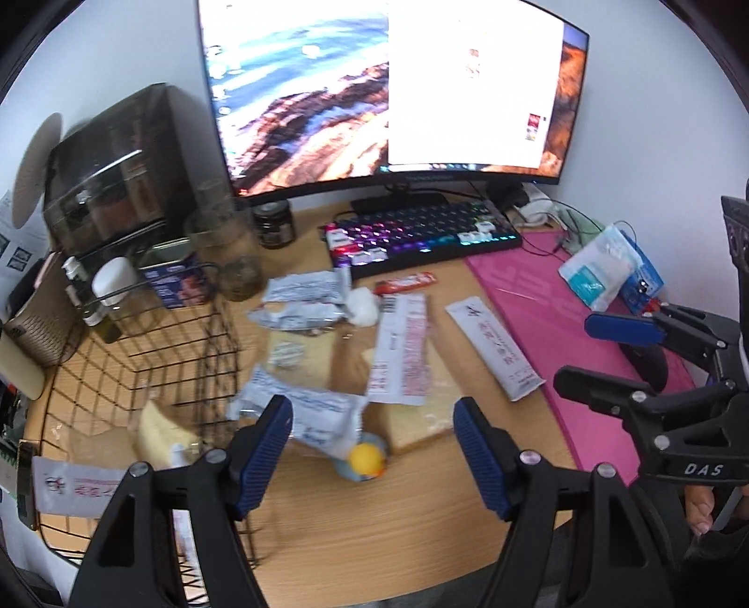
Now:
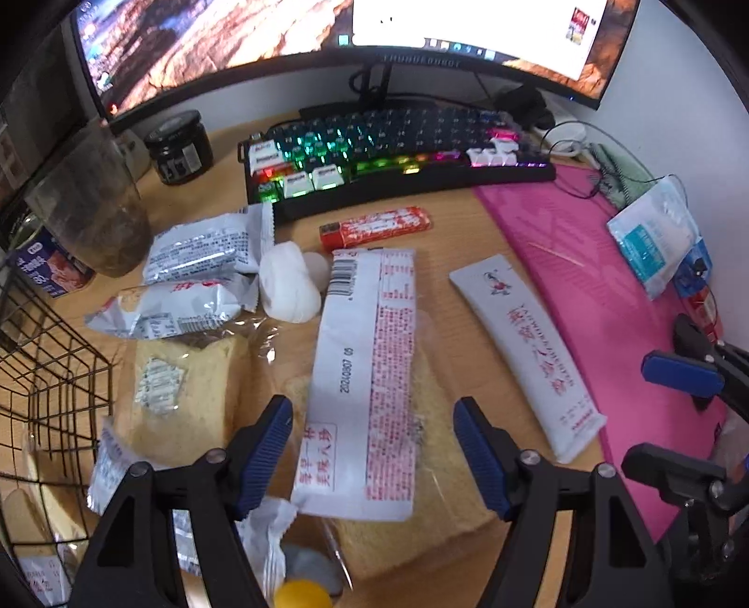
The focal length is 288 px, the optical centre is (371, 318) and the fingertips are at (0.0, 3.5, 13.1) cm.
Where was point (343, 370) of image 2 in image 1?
[391, 341]
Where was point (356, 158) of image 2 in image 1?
[393, 243]
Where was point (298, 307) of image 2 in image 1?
[369, 317]
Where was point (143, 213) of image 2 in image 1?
[261, 263]
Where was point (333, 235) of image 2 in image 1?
[382, 287]
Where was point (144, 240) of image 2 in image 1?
[261, 280]
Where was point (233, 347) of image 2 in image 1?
[335, 336]
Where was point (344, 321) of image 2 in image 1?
[391, 323]
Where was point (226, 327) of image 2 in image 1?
[330, 326]
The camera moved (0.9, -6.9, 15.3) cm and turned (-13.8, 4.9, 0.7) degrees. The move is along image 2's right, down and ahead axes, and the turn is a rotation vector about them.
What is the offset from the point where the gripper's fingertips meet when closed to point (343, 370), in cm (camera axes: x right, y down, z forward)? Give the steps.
Same point in image 1: (391, 341)
Lens distortion: small
Without the rotation = (391, 341) rotated by (13.8, -4.9, -0.7) degrees = (366, 271)
Parallax in y = 271 - 370 = -99 px
Pixels from centre = 271 - 318 = -47 px
Depth = (focal length · move down - pixels from centre · move ahead) / parallax = (288 · (-6.9) - (-47) · 15.3) / (-99) = (-1987.2 - (-719.1)) / (-99) = -1268.1 / (-99) = 12.8 cm
Right of the camera = (x - centre x) · depth / focal length = (343 - 371) · 12.8 / 288 = -1.2 cm
Down from the camera = (y - centre y) · depth / focal length = (370 - 318) · 12.8 / 288 = 2.3 cm
Offset = (right, down, depth) - fingertips = (-1.2, 2.3, 12.8) - (0.0, 3.5, 13.1) = (-1.2, -1.2, -0.3) cm
If I closed now, would that point be between the fingertips? maybe
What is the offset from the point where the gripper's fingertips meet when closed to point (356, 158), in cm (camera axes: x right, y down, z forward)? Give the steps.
Same point in image 1: (393, 243)
Lens distortion: too large to triangulate
Depth ≈ 20.6 cm
Right of the camera ≈ -1.2 cm
Down from the camera ≈ -12.9 cm
Offset = (right, down, depth) - fingertips = (-1.2, -12.9, 20.6) - (0.0, 3.5, 13.1) = (-1.2, -16.4, 7.5) cm
If I closed now, would that point be between the fingertips? no
